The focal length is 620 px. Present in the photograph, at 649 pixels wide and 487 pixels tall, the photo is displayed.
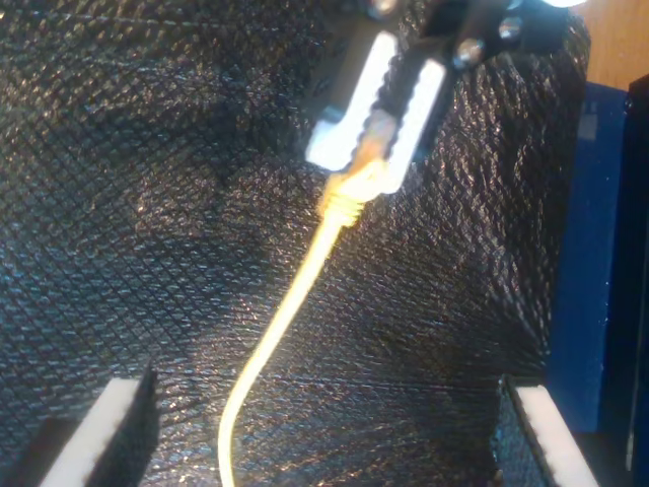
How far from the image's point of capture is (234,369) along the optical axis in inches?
17.71

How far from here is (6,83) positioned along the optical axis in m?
0.422

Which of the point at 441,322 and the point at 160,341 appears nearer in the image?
the point at 160,341

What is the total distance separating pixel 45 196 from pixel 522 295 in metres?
0.375

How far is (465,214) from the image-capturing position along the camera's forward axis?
50.4 cm

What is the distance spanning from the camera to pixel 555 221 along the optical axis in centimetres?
52.8

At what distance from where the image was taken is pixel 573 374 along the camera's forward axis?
56.5cm

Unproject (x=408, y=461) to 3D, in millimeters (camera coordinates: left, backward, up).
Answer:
(-59, -478, -169)

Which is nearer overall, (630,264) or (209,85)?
(209,85)

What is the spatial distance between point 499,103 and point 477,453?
0.927 feet

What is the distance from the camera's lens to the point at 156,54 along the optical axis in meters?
0.444

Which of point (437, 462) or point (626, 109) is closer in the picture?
point (437, 462)

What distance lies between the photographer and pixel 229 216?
456 millimetres

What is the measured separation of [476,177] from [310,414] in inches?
9.05

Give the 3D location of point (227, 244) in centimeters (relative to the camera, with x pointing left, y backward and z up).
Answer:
(7.7, -45.5, -0.2)

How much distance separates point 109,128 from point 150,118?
0.096 ft

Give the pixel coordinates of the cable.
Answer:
(295,305)

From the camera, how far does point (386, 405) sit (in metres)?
0.479
